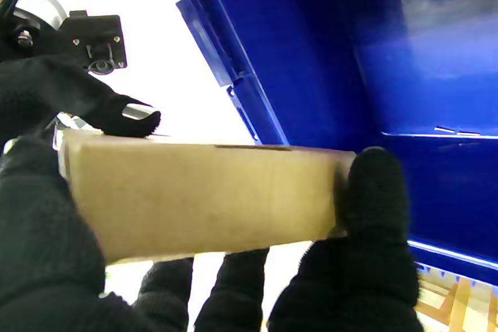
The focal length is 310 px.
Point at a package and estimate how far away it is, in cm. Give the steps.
Location: (176, 199)
Edge pixels: (199, 252), (208, 144)
Span in the image = sqrt((208 - 199)^2 + (252 - 144)^2) = 108 px
True span: about 3.3 cm
Depth = focal length * true span / span in the image = 310 * 3.3 / 108 = 9.5 cm
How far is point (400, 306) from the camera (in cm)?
9.5
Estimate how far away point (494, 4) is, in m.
0.216
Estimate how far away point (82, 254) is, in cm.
7.0
